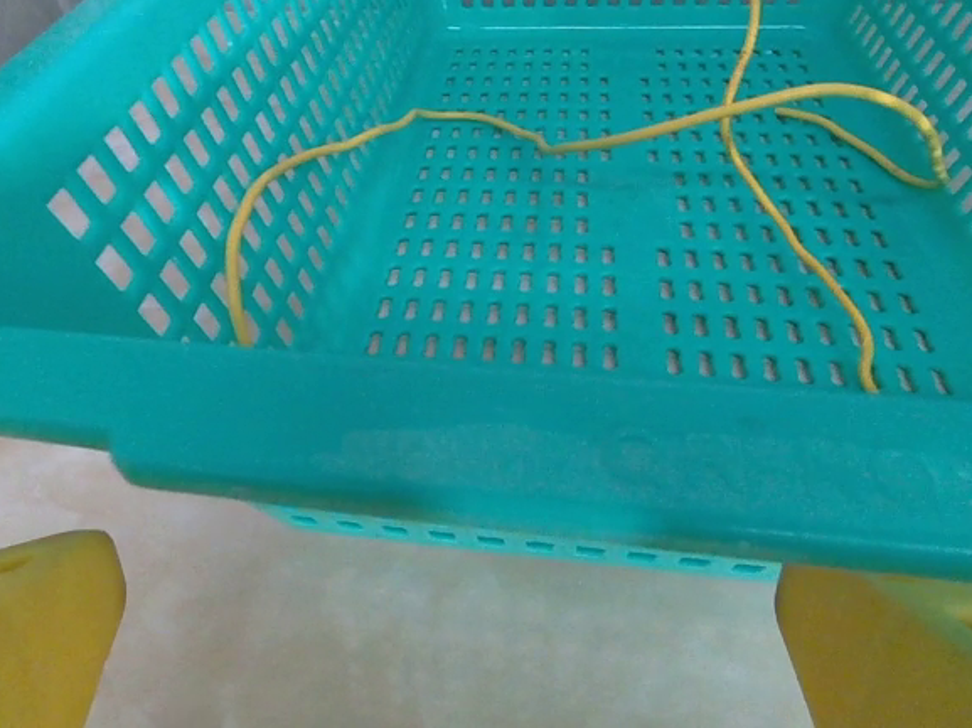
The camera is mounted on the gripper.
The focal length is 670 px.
Compute the distance between the fingertips and the teal basket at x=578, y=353. (Unit: mm) Digits only.
Answer:
117
